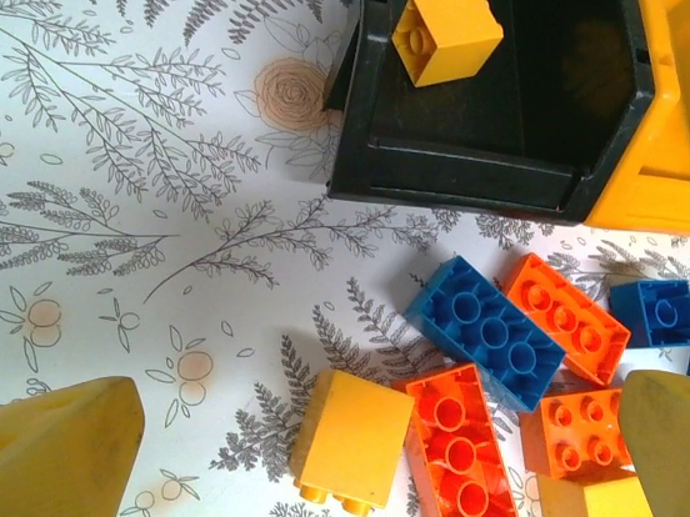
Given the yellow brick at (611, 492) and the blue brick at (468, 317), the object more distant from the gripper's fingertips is the yellow brick.
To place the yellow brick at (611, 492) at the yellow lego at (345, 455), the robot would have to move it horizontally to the left in the image.
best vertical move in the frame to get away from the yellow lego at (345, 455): up
